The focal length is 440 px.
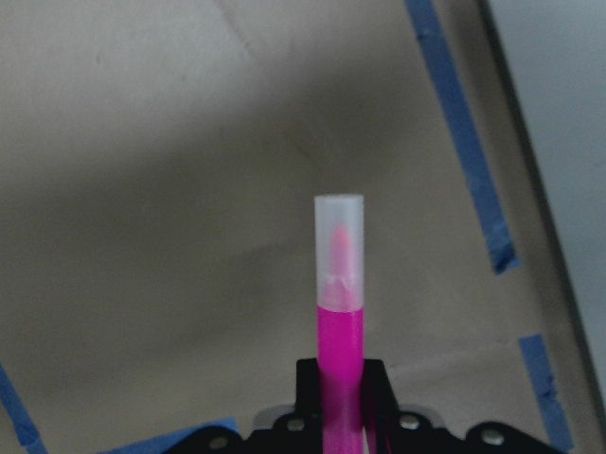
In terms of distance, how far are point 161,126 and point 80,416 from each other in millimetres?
147

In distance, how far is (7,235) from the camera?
199mm

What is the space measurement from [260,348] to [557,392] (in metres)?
0.133

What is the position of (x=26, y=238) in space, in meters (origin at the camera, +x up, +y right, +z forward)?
(-0.005, -0.126, 0.199)

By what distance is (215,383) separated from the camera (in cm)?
20.6

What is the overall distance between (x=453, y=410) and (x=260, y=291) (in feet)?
0.337

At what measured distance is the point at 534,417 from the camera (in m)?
0.197

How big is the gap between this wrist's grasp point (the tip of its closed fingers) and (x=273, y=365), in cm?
5.0

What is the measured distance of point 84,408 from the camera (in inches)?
8.40

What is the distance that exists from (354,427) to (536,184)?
0.118 metres

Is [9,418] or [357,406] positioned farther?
[9,418]

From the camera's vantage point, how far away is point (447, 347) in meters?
0.194

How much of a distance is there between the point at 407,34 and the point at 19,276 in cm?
20.1

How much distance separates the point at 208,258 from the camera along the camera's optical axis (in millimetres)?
194

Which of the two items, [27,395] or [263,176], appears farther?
[27,395]

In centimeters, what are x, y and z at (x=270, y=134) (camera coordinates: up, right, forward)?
(3.9, -1.5, 18.2)

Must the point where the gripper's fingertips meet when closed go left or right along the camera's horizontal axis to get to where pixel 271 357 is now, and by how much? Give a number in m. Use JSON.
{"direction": "left", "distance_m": 0.028}

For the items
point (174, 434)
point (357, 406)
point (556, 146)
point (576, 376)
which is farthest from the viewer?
point (174, 434)

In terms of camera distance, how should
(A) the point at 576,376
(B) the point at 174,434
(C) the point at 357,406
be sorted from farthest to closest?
(B) the point at 174,434 → (A) the point at 576,376 → (C) the point at 357,406

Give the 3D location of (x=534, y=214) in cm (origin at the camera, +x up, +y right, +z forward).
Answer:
(0.6, 9.4, 18.0)

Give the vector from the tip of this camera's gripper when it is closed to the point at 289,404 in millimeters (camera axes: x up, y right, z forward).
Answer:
(-25, -20, 45)

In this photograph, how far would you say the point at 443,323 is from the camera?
7.57 inches

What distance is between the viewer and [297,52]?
0.176 m

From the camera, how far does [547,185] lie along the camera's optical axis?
0.557 ft

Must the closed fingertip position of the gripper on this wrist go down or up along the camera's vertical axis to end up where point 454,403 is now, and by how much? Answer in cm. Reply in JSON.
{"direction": "down", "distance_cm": 2.2}

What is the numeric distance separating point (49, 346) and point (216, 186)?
4.47 inches

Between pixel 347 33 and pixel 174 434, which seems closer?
pixel 347 33
